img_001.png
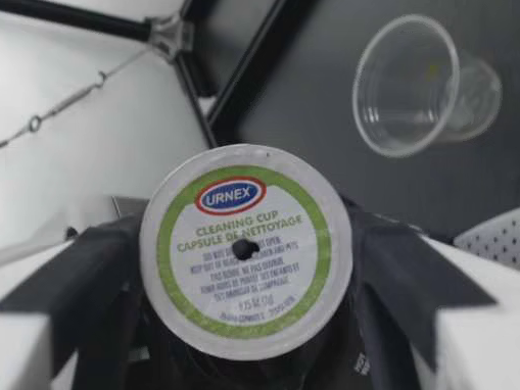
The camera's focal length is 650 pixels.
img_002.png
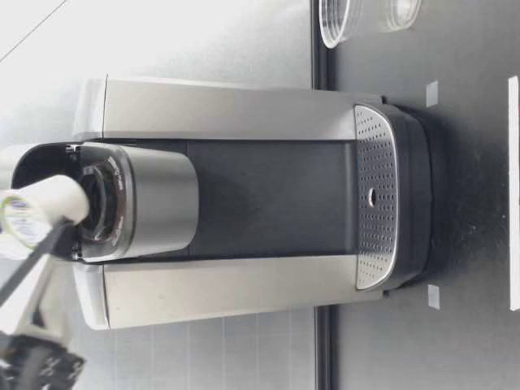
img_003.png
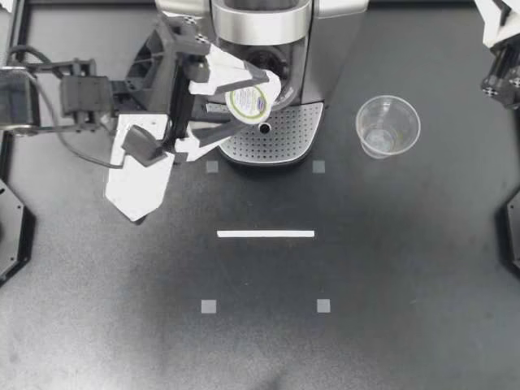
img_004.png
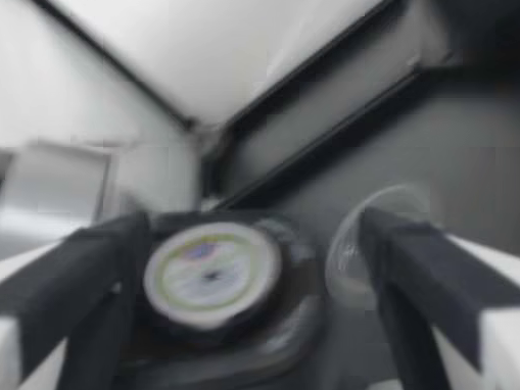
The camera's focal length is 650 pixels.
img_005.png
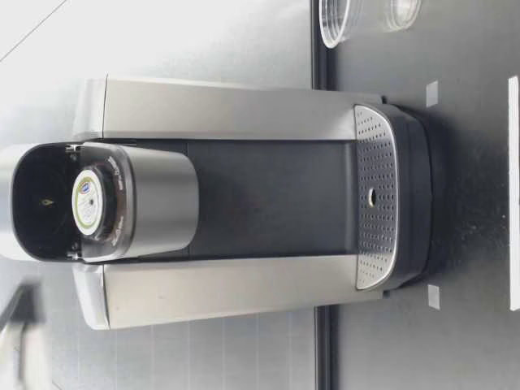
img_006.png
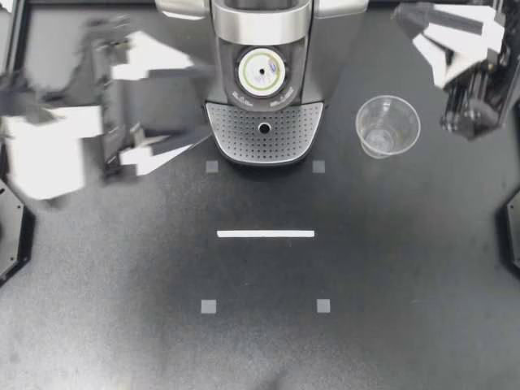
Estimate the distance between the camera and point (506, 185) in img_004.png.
~52.0 centimeters
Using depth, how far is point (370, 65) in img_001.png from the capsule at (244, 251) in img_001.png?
~36.9 centimeters
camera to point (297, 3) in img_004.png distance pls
~91.2 centimeters
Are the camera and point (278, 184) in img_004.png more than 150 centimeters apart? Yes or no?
no
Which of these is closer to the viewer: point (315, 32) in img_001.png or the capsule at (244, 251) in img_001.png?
the capsule at (244, 251) in img_001.png
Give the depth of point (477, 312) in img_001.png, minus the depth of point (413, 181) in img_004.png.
-52.7 centimeters
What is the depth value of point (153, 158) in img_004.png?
~85.3 centimeters
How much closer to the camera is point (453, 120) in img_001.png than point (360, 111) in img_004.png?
26.2 centimeters
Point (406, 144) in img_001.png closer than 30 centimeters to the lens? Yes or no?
no
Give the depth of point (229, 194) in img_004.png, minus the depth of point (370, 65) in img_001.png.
34.3 centimeters
